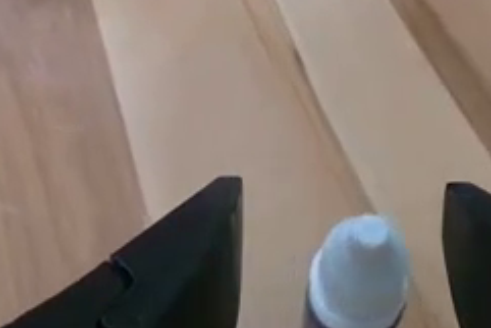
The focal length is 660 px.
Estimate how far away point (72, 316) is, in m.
0.06
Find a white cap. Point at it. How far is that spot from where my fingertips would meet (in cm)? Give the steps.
Where the fingertips would meet: at (357, 215), depth ≈ 11.0 cm
White cap: at (361, 259), depth ≈ 11.1 cm
Ahead = object depth − fingertip depth = 11.1 − 11.0 = 0.1 cm
Right of the fingertips ≈ 0.1 cm
Down from the fingertips ≈ 0.8 cm
Straight-line distance = √(ahead² + right² + down²) = √(0.1² + 0.1² + 0.8²) = 0.8 cm
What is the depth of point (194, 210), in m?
0.09
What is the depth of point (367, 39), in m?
0.20
